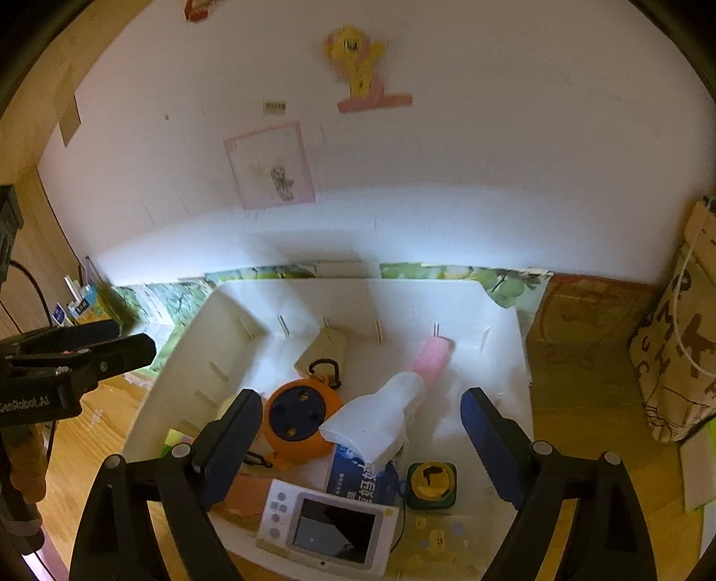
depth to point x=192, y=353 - 25 centimeters
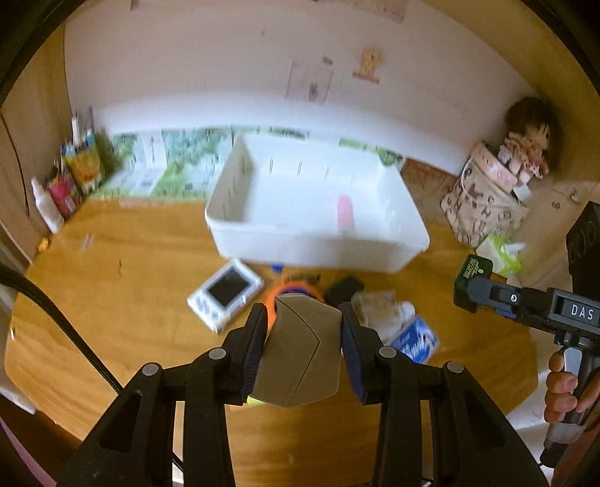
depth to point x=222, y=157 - 43 centimeters
